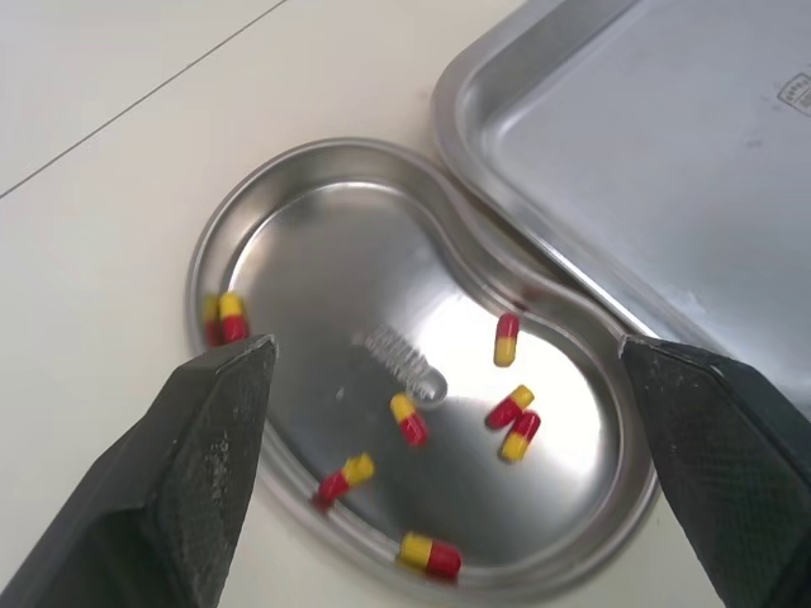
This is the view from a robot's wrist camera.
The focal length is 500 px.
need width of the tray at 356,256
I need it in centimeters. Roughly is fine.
12cm.
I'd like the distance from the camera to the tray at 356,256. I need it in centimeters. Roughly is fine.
21cm.
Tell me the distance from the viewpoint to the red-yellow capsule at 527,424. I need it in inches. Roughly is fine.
7in.
